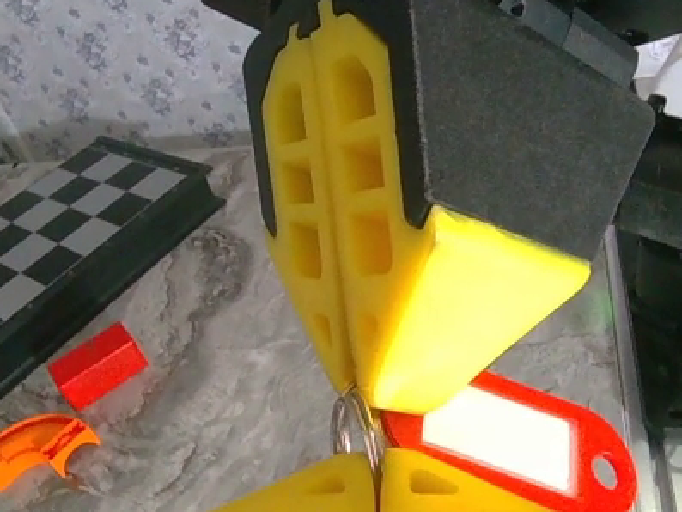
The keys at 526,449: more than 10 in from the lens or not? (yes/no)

No

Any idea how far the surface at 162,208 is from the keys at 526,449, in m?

0.530 m

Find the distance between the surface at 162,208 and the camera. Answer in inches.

23.9 in

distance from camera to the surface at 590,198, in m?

0.107 m

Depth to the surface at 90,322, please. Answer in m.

0.568 m

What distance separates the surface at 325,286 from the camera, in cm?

11.4 cm

